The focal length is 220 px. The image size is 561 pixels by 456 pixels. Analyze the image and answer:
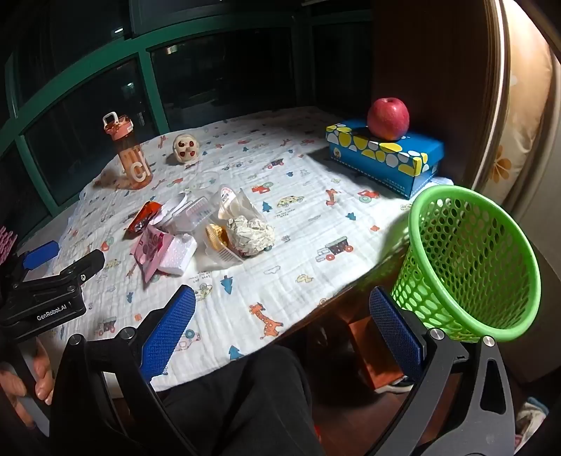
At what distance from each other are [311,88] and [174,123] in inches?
23.77

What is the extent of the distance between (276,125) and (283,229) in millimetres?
535

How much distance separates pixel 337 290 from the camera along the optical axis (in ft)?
0.812

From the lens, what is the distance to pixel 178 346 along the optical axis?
8.26 inches

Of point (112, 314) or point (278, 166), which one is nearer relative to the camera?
point (112, 314)

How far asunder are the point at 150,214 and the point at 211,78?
0.602 meters

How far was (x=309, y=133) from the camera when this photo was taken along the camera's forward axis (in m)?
0.630

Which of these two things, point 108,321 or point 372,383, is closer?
point 108,321

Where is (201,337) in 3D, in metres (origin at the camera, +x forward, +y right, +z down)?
(0.220, -0.096, 0.132)

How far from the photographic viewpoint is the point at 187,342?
8.45 inches

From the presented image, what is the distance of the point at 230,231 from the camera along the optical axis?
0.932ft

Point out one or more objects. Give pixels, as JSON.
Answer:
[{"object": "green mesh basket", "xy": [470, 266]}]

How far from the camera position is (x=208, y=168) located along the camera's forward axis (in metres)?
0.528

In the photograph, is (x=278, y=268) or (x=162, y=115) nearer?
(x=278, y=268)

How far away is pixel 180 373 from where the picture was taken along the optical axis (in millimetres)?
185

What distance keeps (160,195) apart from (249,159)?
9.65 inches

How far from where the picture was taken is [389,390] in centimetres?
35.8

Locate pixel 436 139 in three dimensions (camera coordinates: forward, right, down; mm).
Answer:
(349, 330, -187)
